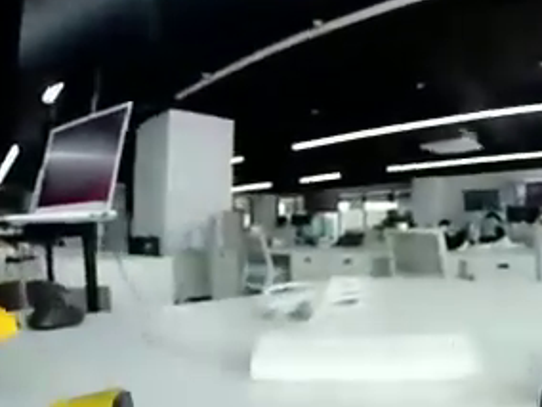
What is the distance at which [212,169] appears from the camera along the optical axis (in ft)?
17.427

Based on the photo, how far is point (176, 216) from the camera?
493.2cm

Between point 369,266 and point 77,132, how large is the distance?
2.597 metres

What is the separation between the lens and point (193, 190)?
5120 mm

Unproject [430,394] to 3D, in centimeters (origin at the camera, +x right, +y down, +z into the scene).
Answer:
(13.2, 16.4, 29.7)

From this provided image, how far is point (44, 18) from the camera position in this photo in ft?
3.104

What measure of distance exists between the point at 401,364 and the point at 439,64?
4.522 metres

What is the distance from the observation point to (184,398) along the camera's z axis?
0.319 m

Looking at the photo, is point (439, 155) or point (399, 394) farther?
point (439, 155)

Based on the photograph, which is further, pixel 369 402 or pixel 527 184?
pixel 527 184

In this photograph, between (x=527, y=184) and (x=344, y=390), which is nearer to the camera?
(x=344, y=390)

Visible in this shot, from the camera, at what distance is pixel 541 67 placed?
3.616 metres

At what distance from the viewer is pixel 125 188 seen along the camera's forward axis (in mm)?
5982

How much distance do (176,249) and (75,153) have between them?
13.175 feet

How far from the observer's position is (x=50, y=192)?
0.958 metres

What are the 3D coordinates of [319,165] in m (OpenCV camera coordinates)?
(0.659, -0.525, 5.480)

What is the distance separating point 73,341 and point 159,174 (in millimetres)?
4817

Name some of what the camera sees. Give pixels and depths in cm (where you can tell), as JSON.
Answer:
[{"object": "stand", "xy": [86, 232]}, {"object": "flat white bar", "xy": [365, 356], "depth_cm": 34.9}]
